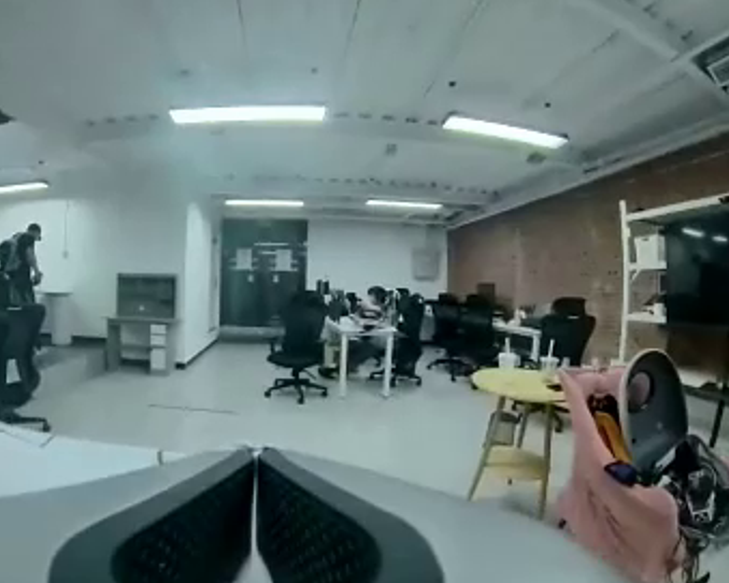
1. Let me know how far beyond the point at x=170, y=147 the point at x=259, y=297 sits along the viewing direction.
A) 0.9 m B) 1.8 m
B
2. Determine whether the point at x=403, y=246 is positioned farther from the camera than the point at x=373, y=143.
A) Yes B) No
A
3. what depth is the point at x=248, y=112 at
A) 3.9 m B) 2.1 m
B
4. Is the separation between the point at x=315, y=5 and the camera under 0.72 m?
A) No B) Yes
A
5. What's the straight distance from the point at x=527, y=115 over to the point at x=403, y=246?
A) 2.8 m B) 4.4 m
A
6. how far the point at x=315, y=5 from the point at x=248, y=112
A) 0.9 m B) 1.2 m C) 0.4 m D) 0.6 m
A
